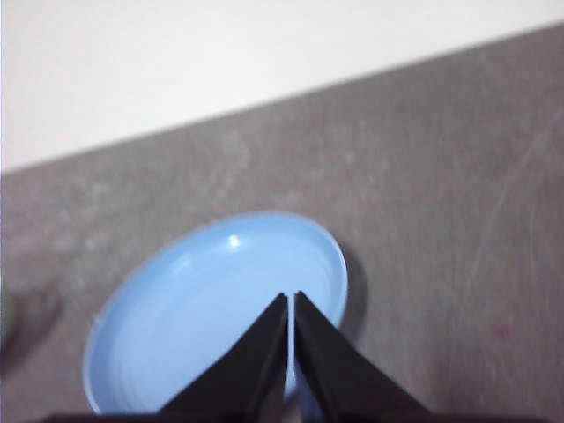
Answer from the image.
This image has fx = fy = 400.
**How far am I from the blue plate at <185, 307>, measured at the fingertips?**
I estimate 23.4 cm.

